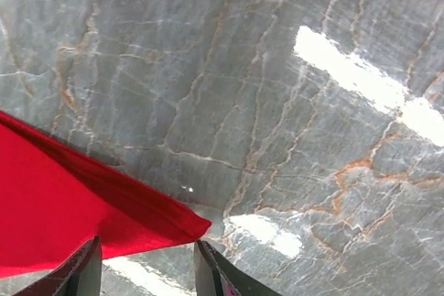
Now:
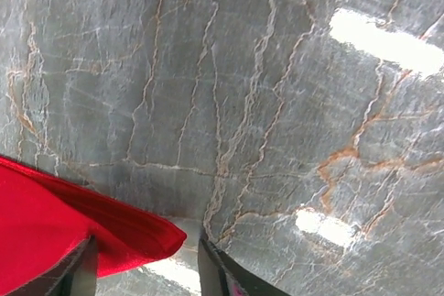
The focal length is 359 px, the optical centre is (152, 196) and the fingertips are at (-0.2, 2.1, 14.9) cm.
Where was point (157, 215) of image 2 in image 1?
[181, 201]
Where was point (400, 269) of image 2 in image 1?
[388, 269]
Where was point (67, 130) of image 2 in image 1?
[108, 111]
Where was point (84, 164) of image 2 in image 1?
[119, 145]
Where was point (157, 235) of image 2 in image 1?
[178, 220]
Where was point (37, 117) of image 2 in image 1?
[80, 95]
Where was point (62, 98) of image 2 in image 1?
[110, 80]
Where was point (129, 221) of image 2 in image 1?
[153, 204]
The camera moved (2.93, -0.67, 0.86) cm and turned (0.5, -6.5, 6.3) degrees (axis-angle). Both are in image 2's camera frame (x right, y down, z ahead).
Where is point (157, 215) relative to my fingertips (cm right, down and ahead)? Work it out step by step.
Match in image 1: (181, 201)
Lens distortion: small
With the camera's turn undone = (181, 201) rotated by (-0.5, 6.5, -6.3) degrees = (223, 199)
Parallax in x = 223 - 157 = 66 px
Pixels from centre = 223 - 152 = 71 px
Depth = (focal length * move right - pixels from centre * move ahead) / parallax = (359 * 2.93 - 71 * 0.86) / 66 = (1051.87 - 61.06) / 66 = 990.81 / 66 = 15.0 cm
Right of the camera = (x - centre x) * depth / focal length = (157 - 152) * 15.0 / 359 = 0.2 cm
Down from the camera = (y - centre y) * depth / focal length = (215 - 196) * 15.0 / 359 = 0.8 cm
From the fingertips = (right, down, depth) - fingertips = (0.2, 0.8, 15.0) - (-0.2, 2.1, 14.9) = (0.4, -1.3, 0.1) cm
Would the fingertips close on that exact spot? maybe
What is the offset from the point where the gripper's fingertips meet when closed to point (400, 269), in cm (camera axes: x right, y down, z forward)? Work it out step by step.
Match in image 1: (388, 269)
Lens distortion: small
With the camera's turn undone = (388, 269) rotated by (-0.5, 6.5, -6.3) degrees = (459, 248)
Parallax in x = 459 - 400 = 59 px
Pixels from centre = 459 - 152 = 307 px
Depth = (focal length * move right - pixels from centre * move ahead) / parallax = (359 * 2.93 - 307 * 0.86) / 59 = (1051.87 - 264.02) / 59 = 787.85 / 59 = 13.4 cm
Right of the camera = (x - centre x) * depth / focal length = (400 - 152) * 13.4 / 359 = 9.3 cm
Down from the camera = (y - centre y) * depth / focal length = (269 - 196) * 13.4 / 359 = 2.7 cm
From the fingertips = (right, down, depth) - fingertips = (9.3, 2.7, 13.4) - (-0.2, 2.1, 14.9) = (9.5, 0.6, -1.5) cm
Would the fingertips close on that exact spot? no
